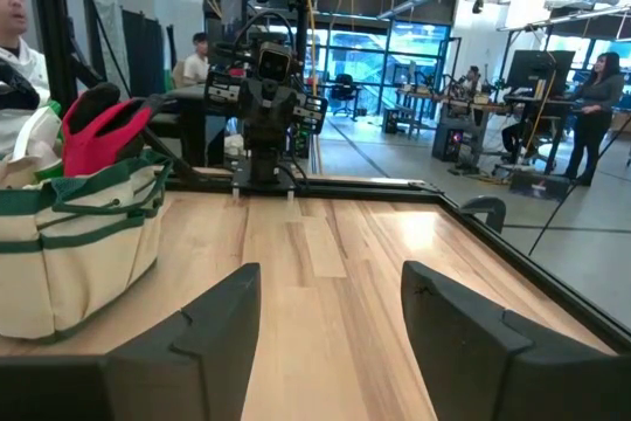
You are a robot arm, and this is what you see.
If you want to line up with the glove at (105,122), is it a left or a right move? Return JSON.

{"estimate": "left"}

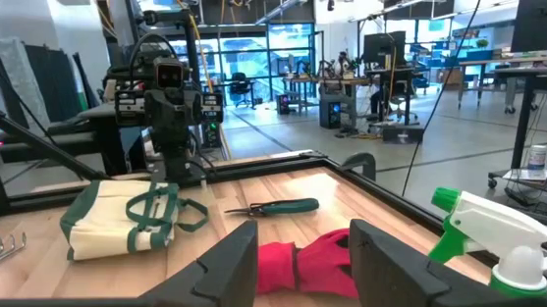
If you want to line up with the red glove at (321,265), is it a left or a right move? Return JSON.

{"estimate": "right"}

